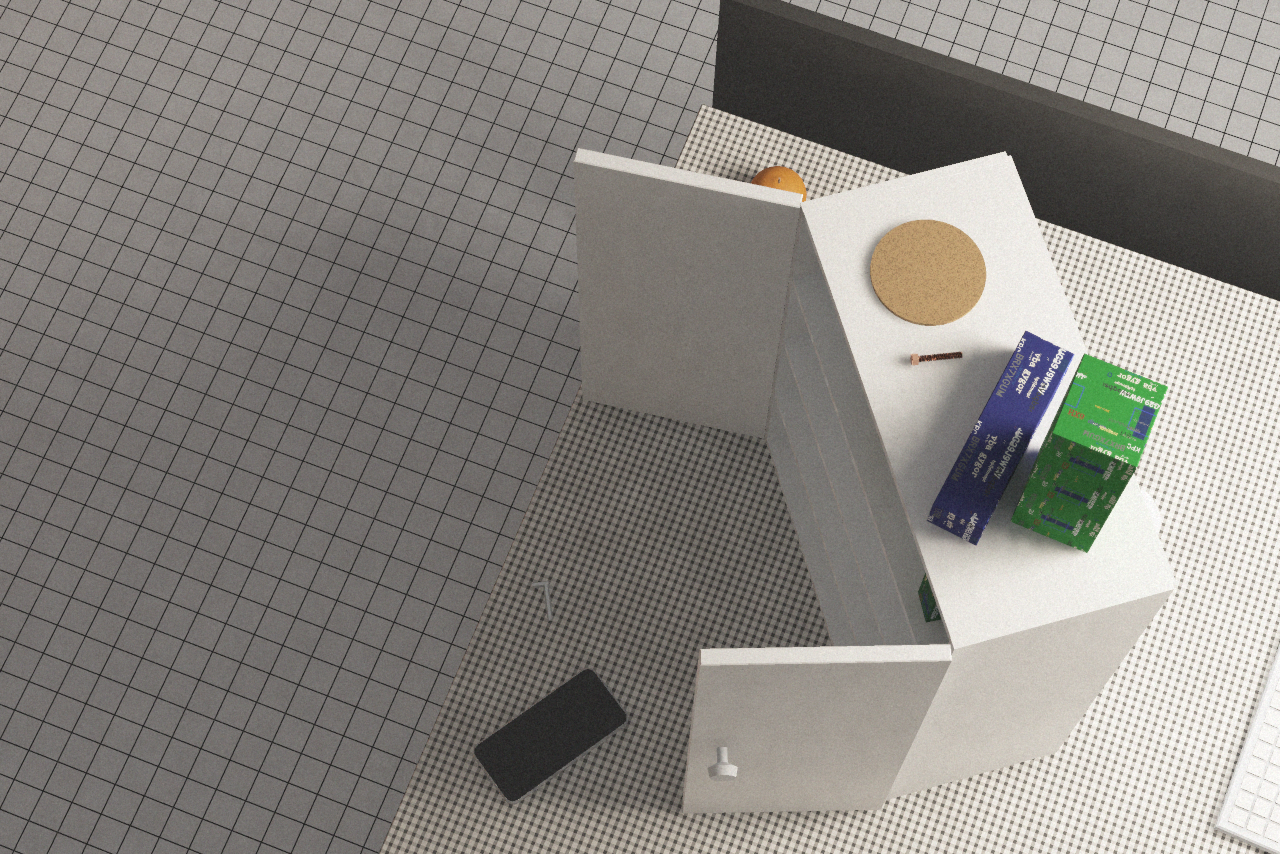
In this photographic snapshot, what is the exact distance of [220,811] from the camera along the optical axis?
300.6 cm

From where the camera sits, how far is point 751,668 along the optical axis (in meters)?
1.88

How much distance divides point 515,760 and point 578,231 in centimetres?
57.8

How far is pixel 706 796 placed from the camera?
2.31 m

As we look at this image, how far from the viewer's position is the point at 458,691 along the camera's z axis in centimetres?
242.7

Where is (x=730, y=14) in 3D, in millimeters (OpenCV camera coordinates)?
(103, -471, 2645)

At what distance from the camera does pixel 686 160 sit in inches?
104.89

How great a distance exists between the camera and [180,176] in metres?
3.35

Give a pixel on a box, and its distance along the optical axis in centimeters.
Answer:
(1000, 438), 190.3 centimeters

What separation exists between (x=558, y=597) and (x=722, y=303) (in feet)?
1.35

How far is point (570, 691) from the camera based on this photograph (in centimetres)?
241.9

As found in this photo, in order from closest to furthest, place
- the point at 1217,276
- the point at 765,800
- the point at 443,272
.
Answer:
the point at 765,800
the point at 1217,276
the point at 443,272

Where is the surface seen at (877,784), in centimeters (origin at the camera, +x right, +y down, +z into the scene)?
(23.3, 35.1, 227.5)

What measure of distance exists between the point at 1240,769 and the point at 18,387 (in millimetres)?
1754

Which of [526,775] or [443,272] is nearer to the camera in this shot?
[526,775]

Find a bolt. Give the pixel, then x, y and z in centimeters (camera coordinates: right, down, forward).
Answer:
[934, 357], at (25.0, -5.9, 196.5)

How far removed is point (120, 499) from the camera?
10.386 feet

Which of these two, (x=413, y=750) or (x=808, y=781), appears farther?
(x=413, y=750)

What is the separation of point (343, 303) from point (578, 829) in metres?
1.14
